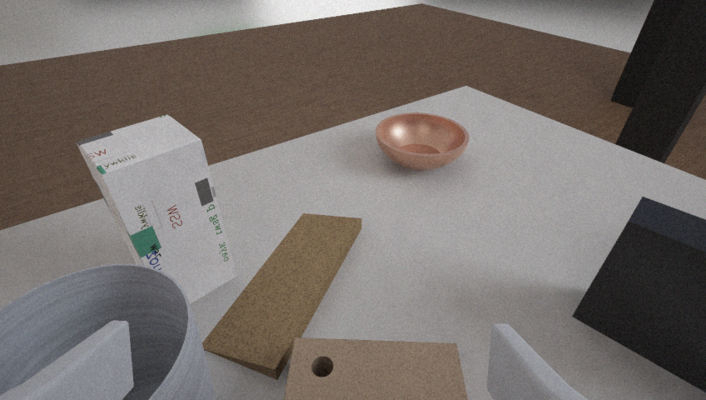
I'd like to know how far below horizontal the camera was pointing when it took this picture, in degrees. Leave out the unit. 37
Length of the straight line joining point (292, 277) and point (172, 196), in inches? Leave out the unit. 4.0
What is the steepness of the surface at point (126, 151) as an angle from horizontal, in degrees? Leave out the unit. 0
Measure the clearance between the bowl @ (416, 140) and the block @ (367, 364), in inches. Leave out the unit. 7.6
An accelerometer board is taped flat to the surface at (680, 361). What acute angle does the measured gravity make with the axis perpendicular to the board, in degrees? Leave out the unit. 90
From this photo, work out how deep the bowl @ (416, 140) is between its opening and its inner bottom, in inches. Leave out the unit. 1.1
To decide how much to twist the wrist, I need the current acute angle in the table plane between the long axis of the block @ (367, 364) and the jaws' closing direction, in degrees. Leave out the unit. 88
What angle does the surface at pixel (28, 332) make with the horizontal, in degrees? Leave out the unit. 87
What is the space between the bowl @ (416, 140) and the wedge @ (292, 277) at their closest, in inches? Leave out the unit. 3.4
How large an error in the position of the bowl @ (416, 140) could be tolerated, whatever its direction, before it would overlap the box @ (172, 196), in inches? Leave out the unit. 7.3
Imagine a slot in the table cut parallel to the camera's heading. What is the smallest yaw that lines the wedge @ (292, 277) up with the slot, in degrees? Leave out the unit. 21
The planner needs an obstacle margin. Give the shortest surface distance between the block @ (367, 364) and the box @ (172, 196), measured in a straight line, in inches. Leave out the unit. 3.4
